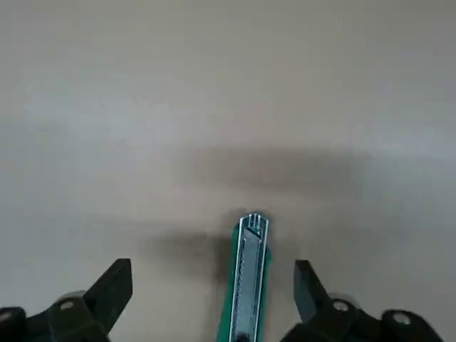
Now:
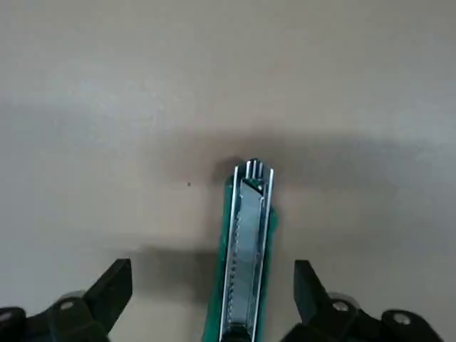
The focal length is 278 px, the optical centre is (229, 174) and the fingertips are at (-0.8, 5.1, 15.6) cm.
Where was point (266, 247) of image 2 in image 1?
[263, 279]
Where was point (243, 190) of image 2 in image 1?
[246, 235]
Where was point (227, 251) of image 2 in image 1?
[234, 281]
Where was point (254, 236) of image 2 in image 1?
[254, 269]
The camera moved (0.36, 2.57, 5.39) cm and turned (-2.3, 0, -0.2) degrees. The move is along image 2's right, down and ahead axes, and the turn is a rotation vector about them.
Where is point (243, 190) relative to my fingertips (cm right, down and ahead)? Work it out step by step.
Same point in image 1: (246, 235)
Lens distortion: small
Corrected for the turn = (246, 235) rotated by (2.3, 0, 0.2) degrees = (246, 223)
Shift in y = 223 - 190 = 33 px
Pixels from centre = 223 - 174 = 49 px
Depth = (focal length × move down - pixels from centre × move ahead) / shift = (278 × 2.57 - 49 × 5.39) / 33 = (714.46 - 264.11) / 33 = 450.35 / 33 = 13.6 cm
Right of the camera = (x - centre x) × depth / focal length = (243 - 229) × 13.6 / 278 = 0.7 cm
Down from the camera = (y - centre y) × depth / focal length = (190 - 174) × 13.6 / 278 = 0.8 cm
From the fingertips = (right, down, depth) - fingertips = (0.7, 0.8, 13.6) - (-0.8, 5.1, 15.6) = (1.5, -4.3, -2.0) cm
Would closing now pinch that exact spot? no
